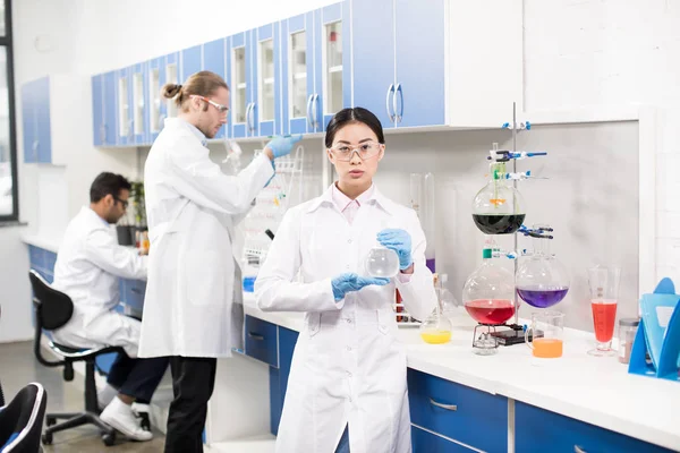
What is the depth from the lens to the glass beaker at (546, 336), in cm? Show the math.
Opposite edges: (544, 309), (544, 358)
Real span across the line of sight ≈ 14.5 cm
Apparent span = 358 − 309 = 49 px
Focal length ≈ 810 px
Distance from the camera = focal length × real span / apparent span = 810 × 14.5 / 49 = 239.7 cm
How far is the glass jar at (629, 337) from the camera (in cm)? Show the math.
Opposite edges: (629, 317), (627, 363)
Real span across the line of sight ≈ 12.7 cm
Apparent span = √((629 − 627)² + (363 − 317)²) = 46 px
Distance from the camera = focal length × real span / apparent span = 810 × 12.7 / 46 = 223.6 cm
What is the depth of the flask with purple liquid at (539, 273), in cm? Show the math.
Opposite edges: (542, 238), (542, 308)
Real span across the line of sight ≈ 21.8 cm
Apparent span = 308 − 238 = 70 px
Distance from the camera = focal length × real span / apparent span = 810 × 21.8 / 70 = 252.3 cm
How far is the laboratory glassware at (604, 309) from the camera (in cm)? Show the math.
Opposite edges: (604, 266), (604, 354)
Real span across the line of sight ≈ 26.3 cm
Apparent span = 354 − 266 = 88 px
Distance from the camera = focal length × real span / apparent span = 810 × 26.3 / 88 = 242.1 cm
